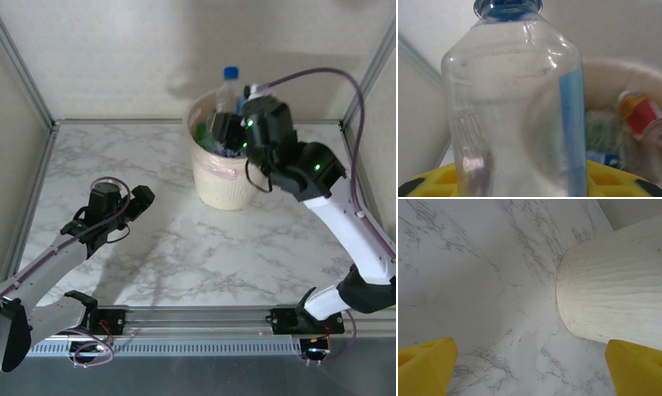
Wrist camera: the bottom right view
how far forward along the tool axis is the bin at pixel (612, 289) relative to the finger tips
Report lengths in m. 0.141 meters
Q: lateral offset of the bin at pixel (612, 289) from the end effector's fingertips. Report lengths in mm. right: 117 millimeters
